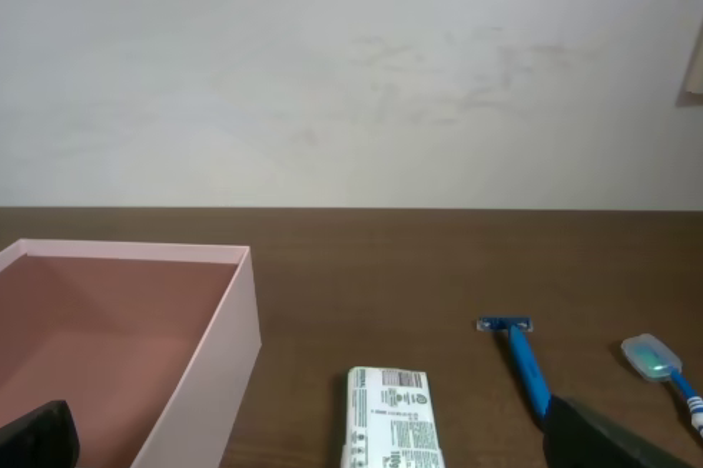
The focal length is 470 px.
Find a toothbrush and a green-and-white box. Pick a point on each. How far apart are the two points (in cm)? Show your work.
Toothbrush: at (653, 359), depth ≈ 32.8 cm
Green-and-white box: at (393, 465), depth ≈ 24.7 cm
Gap in the image plane ≈ 20.6 cm
Depth gap = 32.8 - 24.7 = 8.1 cm
Distance = sqrt(gap in the image plane^2 + depth gap^2) = sqrt(20.6^2 + 8.1^2) = 22.1 cm
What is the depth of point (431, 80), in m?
0.539
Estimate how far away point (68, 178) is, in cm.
66.3
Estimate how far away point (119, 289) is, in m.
0.376
